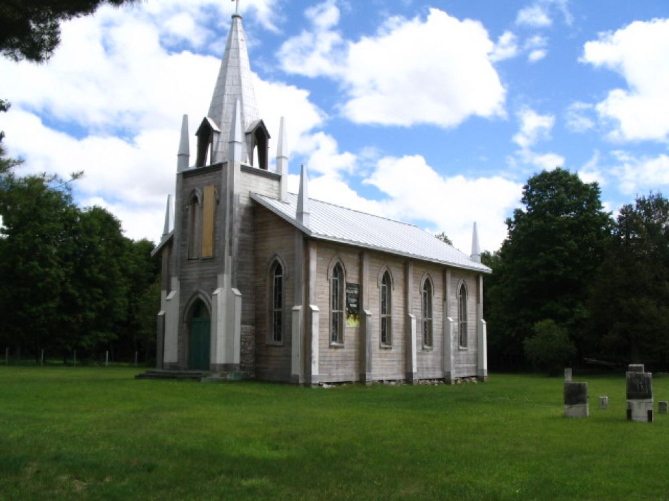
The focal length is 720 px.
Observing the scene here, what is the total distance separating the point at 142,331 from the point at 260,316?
2820 centimetres

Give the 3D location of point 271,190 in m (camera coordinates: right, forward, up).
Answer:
(-2.80, 32.22, 2.68)

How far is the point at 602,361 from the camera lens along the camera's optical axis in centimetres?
5244

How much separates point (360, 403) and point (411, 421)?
209 inches

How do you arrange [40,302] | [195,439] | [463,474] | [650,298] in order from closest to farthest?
1. [463,474]
2. [195,439]
3. [650,298]
4. [40,302]

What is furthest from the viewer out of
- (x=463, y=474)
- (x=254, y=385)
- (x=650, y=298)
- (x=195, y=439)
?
(x=650, y=298)

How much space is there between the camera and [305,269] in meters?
29.4

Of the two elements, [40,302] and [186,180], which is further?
[40,302]

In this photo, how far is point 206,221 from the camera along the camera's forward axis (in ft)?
102

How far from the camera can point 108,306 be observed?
5872 centimetres

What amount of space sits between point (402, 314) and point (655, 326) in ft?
61.3

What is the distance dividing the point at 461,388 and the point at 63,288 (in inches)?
1427

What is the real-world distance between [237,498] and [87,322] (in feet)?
168

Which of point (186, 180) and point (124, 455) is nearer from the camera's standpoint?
point (124, 455)

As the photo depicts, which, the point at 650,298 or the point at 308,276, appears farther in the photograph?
the point at 650,298

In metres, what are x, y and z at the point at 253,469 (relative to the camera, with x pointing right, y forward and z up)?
(-1.17, 10.47, -3.20)

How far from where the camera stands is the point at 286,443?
12820mm

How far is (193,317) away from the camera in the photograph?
31734 mm

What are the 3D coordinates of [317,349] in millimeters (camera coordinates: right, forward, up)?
(-690, 29094, -4016)

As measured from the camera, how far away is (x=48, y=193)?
13906 millimetres

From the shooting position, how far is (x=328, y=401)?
22.3m

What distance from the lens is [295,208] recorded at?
31.7m

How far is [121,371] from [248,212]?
56.9 ft
